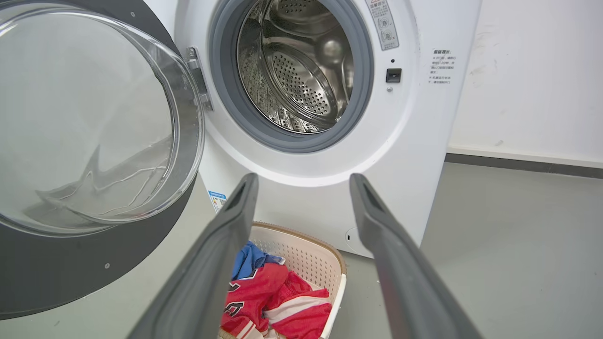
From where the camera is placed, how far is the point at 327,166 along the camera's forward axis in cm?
51.6

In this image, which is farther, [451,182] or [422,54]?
[451,182]

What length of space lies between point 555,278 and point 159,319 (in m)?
0.84

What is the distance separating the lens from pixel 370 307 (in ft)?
1.75

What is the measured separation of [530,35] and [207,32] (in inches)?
36.60

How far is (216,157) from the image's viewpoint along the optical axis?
24.54 inches

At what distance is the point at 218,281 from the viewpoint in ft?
0.23

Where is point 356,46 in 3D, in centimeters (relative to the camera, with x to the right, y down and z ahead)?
(9.2, -19.1, 36.9)

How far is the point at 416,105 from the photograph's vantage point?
1.193ft

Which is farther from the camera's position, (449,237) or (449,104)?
(449,237)

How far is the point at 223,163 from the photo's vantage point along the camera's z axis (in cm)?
62.2

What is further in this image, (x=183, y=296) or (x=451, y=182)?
(x=451, y=182)

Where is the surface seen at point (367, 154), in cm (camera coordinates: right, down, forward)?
(13.5, -2.3, 46.2)

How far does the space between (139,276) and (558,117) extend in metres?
1.44

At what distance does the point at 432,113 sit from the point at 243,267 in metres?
0.45

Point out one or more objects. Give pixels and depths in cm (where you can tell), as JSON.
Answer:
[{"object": "door", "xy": [71, 278]}, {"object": "machine", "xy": [410, 117], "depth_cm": 37.7}]

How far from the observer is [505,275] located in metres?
0.55

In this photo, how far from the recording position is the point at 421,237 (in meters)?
0.51
